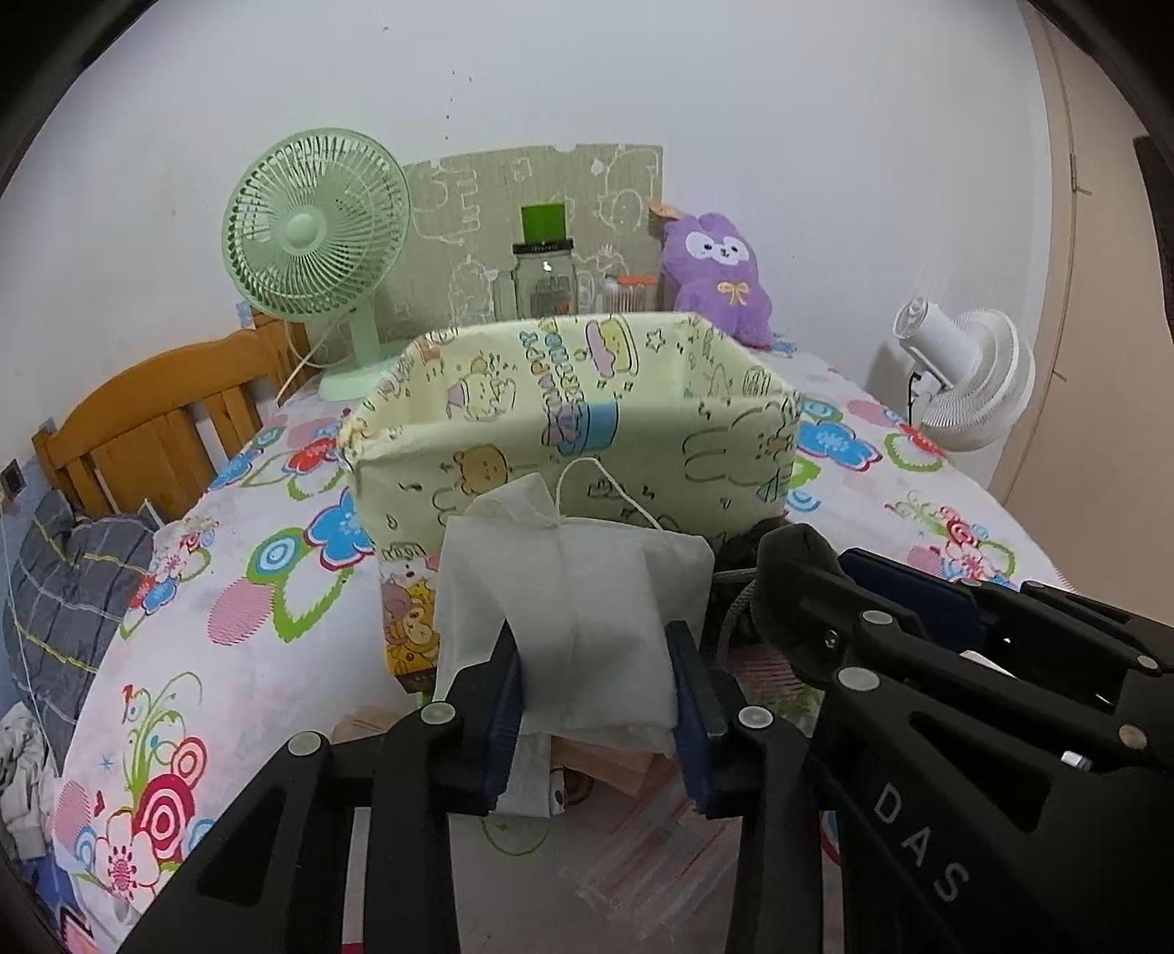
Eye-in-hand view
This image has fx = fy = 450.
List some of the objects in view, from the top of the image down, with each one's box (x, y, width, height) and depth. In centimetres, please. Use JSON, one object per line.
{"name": "green desk fan", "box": [223, 128, 186, 273], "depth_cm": 30.9}
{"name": "purple plush toy", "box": [662, 209, 111, 139], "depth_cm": 50.7}
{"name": "glass jar", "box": [494, 238, 84, 82], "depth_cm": 47.3}
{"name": "clear plastic bag", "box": [564, 760, 176, 180], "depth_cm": 11.9}

